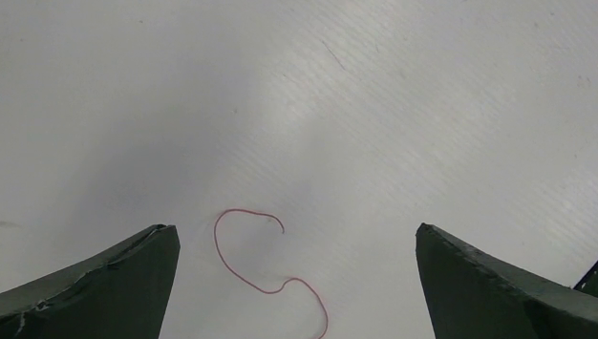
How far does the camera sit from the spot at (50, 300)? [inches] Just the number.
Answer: 3.0
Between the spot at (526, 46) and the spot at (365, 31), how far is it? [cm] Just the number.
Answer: 12.2
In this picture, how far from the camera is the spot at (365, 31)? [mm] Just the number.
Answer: 292
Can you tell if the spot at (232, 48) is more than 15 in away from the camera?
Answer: no
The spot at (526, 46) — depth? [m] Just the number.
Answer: 0.303
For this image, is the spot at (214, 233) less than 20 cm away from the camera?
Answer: no
